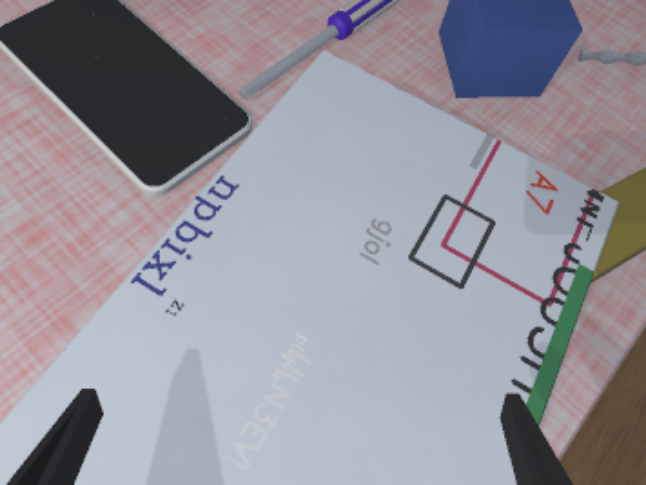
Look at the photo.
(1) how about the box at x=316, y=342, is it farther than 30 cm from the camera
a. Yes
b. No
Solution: b. No
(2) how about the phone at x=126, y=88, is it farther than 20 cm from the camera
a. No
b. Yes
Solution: b. Yes
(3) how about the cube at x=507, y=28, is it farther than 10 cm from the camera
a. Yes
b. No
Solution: a. Yes
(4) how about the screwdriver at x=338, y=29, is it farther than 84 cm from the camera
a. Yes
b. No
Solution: b. No
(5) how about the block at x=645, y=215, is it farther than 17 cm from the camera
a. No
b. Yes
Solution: b. Yes
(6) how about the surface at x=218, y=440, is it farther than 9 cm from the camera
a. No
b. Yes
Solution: b. Yes
